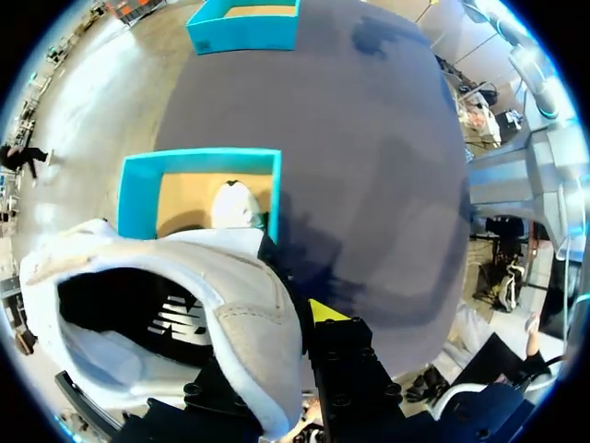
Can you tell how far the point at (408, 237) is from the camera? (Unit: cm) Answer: About 44.1 centimeters
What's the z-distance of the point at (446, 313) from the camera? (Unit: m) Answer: About 0.465 meters
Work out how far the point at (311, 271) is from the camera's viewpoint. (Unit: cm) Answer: About 42.2 centimeters
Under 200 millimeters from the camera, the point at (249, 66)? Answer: No
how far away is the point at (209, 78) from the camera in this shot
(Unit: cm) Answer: About 38.6 centimeters
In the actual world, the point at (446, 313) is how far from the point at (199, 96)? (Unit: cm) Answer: About 100.8 centimeters
